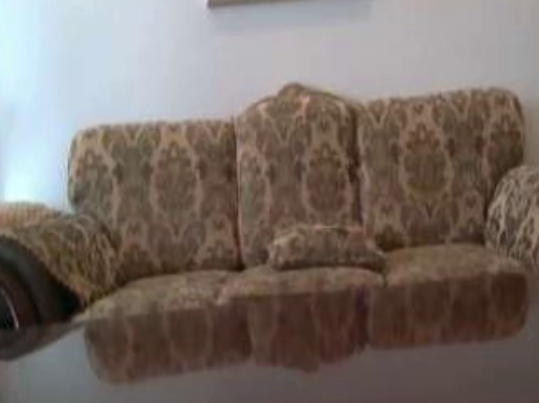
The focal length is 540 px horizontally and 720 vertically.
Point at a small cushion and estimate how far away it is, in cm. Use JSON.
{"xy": [306, 245], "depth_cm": 196.7}
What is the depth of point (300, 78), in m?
2.66
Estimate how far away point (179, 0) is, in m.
2.60
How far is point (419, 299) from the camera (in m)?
1.30
